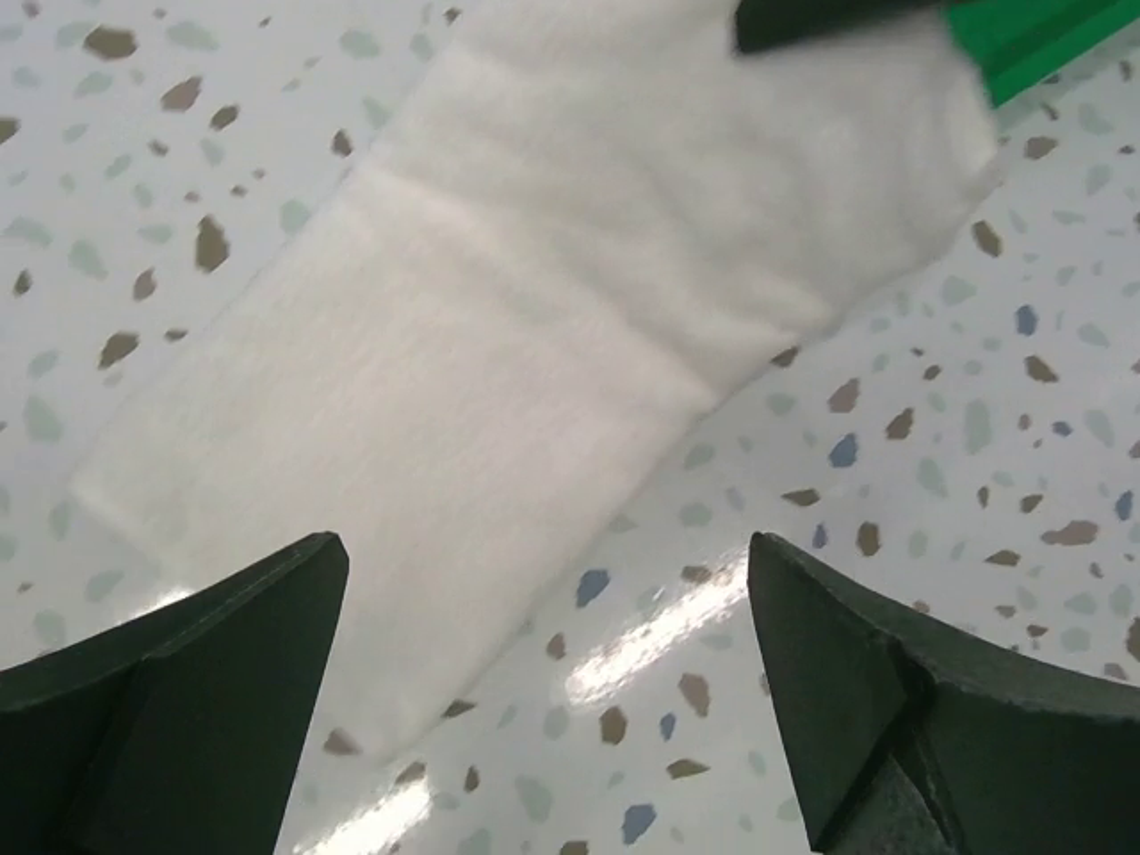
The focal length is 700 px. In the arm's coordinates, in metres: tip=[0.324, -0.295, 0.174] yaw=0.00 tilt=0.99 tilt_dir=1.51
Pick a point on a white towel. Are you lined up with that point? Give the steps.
White towel: at (421, 426)
Going straight down, the gripper lands at: (523, 540)
Gap right in the picture ≈ -0.043 m
Gap up in the picture ≈ 0.047 m
Picture right, in the arm's axes = (cos(yaw), sin(yaw)) = (cos(0.00), sin(0.00)) = (1.000, 0.000)
Picture up, in the arm's axes = (-sin(yaw), cos(yaw)) = (0.000, 1.000)
Move = gap right × picture right + gap up × picture up = -0.043 × (1.000, 0.000) + 0.047 × (0.000, 1.000) = (-0.043, 0.047) m
New position = tip + move = (0.324, -0.295) + (-0.043, 0.047) = (0.281, -0.248) m
Distance to move = √((-0.043)² + 0.047²) = 0.064 m
Lined up (within 0.02 m)? 0.064 ≥ 0.02, so no
